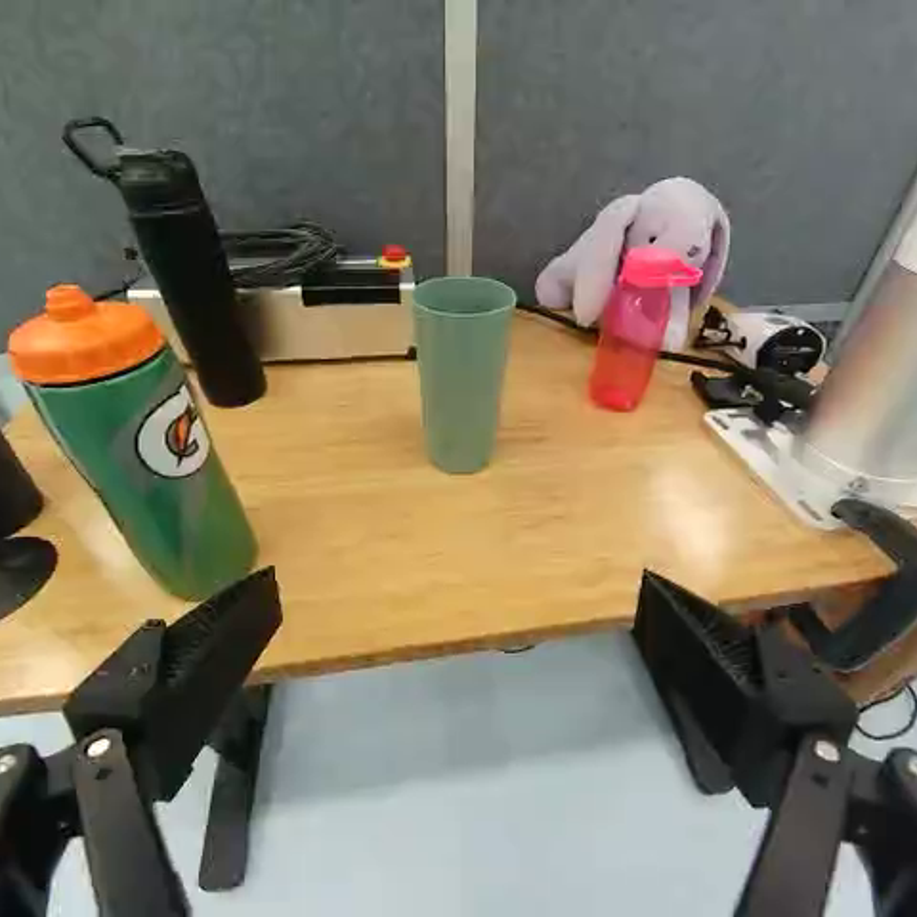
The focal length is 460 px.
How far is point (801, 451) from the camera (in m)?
0.472
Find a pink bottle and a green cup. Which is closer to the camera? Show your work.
Pink bottle: at (637, 310), depth ≈ 48.2 cm
Green cup: at (453, 383), depth ≈ 39.2 cm
Compare the depths: 39.2 < 48.2
Closer to the camera: green cup
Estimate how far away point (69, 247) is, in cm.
68.2
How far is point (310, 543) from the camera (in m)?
0.396
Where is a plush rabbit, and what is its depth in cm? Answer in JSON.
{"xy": [675, 214], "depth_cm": 55.2}
